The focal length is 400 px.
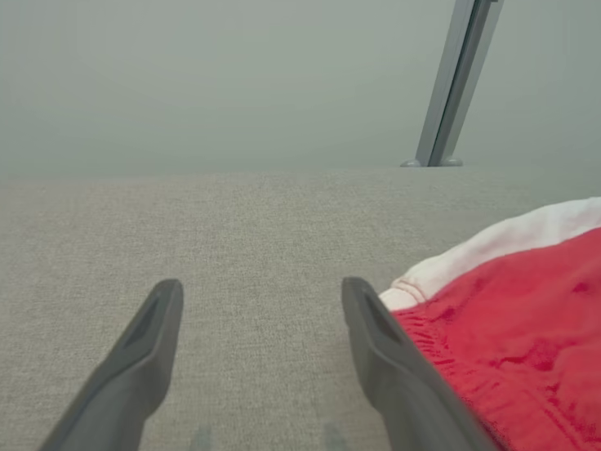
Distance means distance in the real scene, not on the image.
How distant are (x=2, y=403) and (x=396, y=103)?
60.7 centimetres

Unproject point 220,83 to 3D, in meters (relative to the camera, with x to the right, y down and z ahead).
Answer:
(-0.109, -0.192, 0.560)

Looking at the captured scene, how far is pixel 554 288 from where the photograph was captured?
0.658ft

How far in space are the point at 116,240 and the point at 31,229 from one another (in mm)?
62

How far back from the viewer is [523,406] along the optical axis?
153mm

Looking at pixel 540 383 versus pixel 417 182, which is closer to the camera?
pixel 540 383

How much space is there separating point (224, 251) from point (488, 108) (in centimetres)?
59.3

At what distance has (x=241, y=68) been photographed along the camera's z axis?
1.824 feet

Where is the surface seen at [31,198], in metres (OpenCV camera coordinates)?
(-0.199, -0.021, 0.285)

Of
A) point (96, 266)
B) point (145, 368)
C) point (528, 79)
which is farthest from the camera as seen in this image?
point (528, 79)

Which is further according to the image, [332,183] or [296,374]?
[332,183]

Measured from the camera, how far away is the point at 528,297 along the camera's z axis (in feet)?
0.66

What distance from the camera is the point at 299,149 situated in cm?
63.5

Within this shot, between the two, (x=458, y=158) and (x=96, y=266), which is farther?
(x=458, y=158)

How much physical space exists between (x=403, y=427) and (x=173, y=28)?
21.83 inches

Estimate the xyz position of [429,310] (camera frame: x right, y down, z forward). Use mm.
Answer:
(63, 41, 197)

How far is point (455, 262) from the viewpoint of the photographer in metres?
0.21

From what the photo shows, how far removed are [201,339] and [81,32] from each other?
1.583 ft

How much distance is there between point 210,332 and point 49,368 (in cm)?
6.9

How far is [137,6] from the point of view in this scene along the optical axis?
493mm

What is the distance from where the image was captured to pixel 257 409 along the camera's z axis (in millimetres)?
149

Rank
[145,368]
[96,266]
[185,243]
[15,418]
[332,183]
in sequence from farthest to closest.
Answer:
[332,183]
[185,243]
[96,266]
[15,418]
[145,368]

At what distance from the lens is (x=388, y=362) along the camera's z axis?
0.08 m
